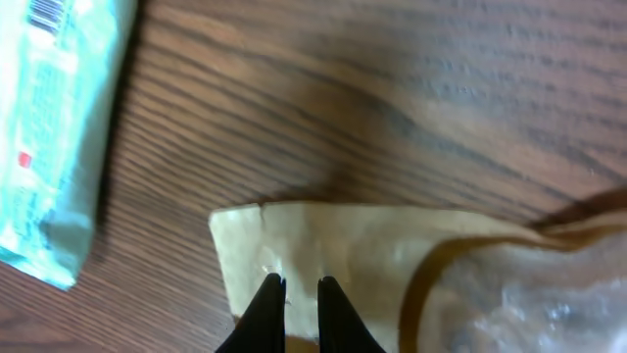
Which direction, right or left, do you sweep the green packet at [64, 35] to get it farther from the gripper, as the camera sees it?

left

If the gripper visits the barcode at [53, 20] and then comes home, is the homeward part of the trip rightward as seen from the wrist camera?

yes

